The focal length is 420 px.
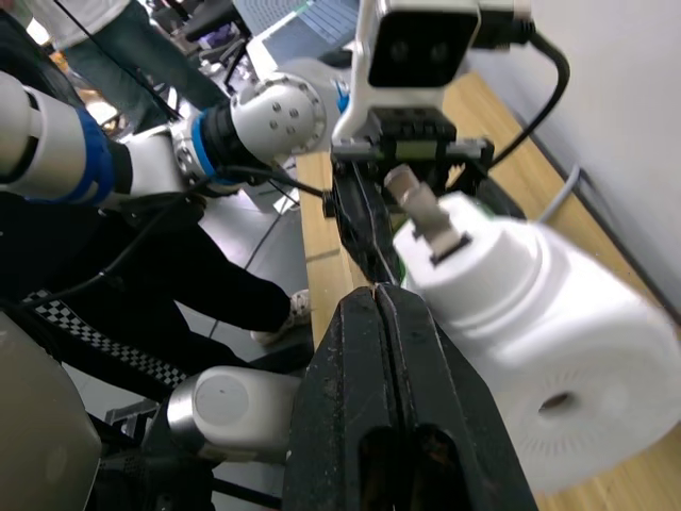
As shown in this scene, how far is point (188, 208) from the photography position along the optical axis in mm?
352

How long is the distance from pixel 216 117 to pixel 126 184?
3.57 inches

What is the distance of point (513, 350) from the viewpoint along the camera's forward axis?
84mm

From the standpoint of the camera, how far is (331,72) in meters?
0.292

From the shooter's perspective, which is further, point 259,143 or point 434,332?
point 259,143

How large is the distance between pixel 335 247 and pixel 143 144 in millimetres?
236

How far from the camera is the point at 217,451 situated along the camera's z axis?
409 mm

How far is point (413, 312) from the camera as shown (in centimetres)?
7.6

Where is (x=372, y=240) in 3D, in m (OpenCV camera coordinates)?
(0.012, -0.005, 0.159)

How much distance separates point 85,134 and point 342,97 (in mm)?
185

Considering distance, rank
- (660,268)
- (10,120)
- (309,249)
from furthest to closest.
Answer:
(309,249)
(660,268)
(10,120)

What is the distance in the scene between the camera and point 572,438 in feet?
0.328

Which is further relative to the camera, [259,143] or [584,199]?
[584,199]

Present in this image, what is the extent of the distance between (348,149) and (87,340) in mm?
695

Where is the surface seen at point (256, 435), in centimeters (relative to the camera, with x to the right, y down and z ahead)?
(-8.3, 18.0, 40.9)

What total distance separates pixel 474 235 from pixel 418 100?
13.2 centimetres

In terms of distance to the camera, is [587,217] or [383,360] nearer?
[383,360]

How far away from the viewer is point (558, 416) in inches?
3.82

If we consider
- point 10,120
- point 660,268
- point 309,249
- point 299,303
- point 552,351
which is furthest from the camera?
point 299,303

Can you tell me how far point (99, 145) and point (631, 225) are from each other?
0.442m

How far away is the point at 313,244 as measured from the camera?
512 millimetres

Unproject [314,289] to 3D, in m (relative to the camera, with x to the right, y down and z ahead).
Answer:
(-0.030, 0.040, 0.464)

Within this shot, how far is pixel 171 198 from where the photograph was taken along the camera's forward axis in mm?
338
